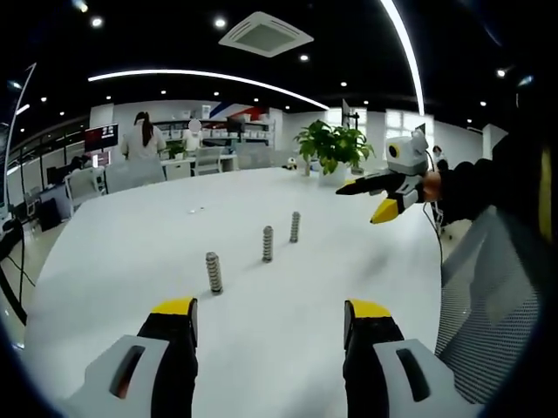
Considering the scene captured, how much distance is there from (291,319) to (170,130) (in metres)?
5.72

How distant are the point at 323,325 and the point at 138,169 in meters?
1.32

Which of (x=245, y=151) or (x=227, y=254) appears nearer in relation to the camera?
(x=227, y=254)

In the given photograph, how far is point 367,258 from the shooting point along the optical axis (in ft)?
0.96

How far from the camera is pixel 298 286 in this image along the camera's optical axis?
9.09 inches

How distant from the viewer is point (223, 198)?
61.3cm

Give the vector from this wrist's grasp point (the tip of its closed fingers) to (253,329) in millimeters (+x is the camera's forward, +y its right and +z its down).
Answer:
(49, -25, 59)

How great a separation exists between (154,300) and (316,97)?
6376mm

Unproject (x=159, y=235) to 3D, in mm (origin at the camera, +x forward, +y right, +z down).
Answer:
(338, -243, 40)

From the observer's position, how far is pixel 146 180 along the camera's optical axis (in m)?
1.01

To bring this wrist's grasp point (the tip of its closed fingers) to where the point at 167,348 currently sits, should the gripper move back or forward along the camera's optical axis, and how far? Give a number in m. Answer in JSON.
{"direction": "back", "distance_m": 0.068}

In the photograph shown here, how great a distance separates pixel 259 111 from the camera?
596.7 centimetres

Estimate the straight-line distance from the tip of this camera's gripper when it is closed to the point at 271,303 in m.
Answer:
0.10

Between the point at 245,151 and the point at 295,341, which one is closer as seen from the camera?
the point at 295,341

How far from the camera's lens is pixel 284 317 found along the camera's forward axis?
183 millimetres

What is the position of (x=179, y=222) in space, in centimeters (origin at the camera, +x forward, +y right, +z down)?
(40.6, -23.1, 1.4)

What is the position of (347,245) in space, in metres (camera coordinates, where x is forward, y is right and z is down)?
(0.339, 0.144, 0.056)

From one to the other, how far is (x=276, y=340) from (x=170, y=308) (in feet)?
0.40

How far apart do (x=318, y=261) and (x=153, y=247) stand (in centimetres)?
30.1

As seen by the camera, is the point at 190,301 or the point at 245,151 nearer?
the point at 190,301

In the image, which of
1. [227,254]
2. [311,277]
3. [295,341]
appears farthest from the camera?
[227,254]

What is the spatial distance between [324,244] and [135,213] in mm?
532

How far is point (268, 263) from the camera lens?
279 millimetres

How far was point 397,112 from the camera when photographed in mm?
4123

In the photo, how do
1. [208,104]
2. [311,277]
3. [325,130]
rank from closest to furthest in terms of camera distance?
[311,277]
[325,130]
[208,104]

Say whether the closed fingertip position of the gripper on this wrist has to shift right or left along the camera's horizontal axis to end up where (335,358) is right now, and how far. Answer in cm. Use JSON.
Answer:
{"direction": "right", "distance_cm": 5.4}

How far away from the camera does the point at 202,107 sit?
4588mm
